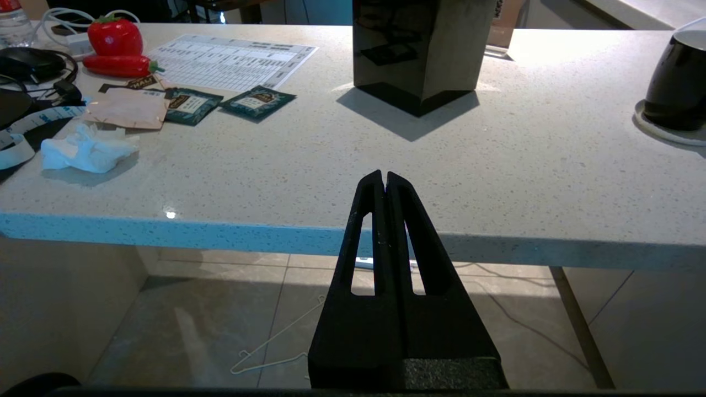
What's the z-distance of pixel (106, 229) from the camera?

It's about 13.3 inches away.

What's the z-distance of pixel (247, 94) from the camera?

It's about 20.4 inches away.

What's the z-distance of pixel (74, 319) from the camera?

It's about 43.8 inches away.

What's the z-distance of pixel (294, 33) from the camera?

It's about 29.3 inches away.

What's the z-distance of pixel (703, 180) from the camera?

It's about 14.7 inches away.

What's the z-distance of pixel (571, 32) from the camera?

It's about 27.8 inches away.

